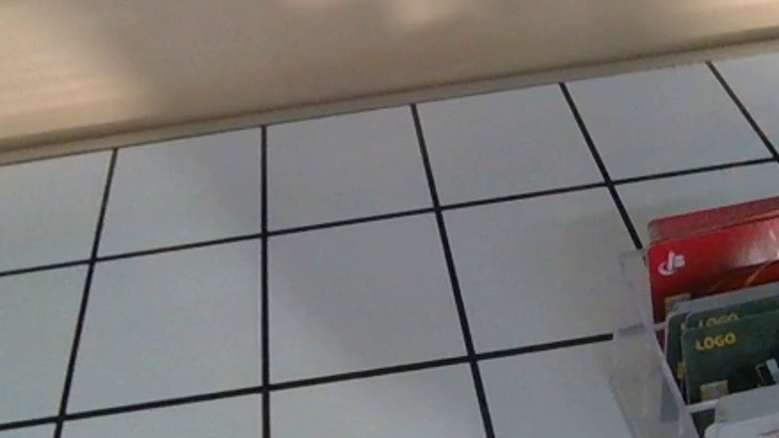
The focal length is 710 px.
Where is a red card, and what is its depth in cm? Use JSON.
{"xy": [753, 244], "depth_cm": 27.5}
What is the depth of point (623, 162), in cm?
41.3
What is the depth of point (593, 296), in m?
0.353
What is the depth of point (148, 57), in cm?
46.0
